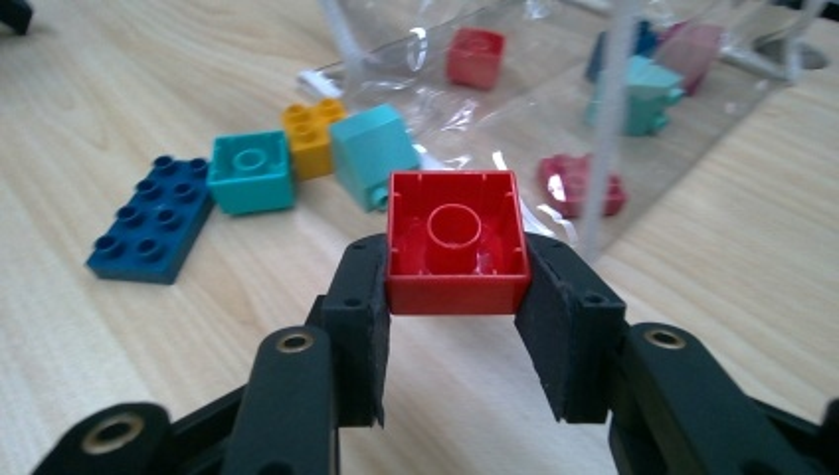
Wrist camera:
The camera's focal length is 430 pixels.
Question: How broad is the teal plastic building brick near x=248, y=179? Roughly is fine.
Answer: 3cm

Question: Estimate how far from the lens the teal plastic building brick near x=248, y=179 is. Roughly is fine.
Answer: 18cm

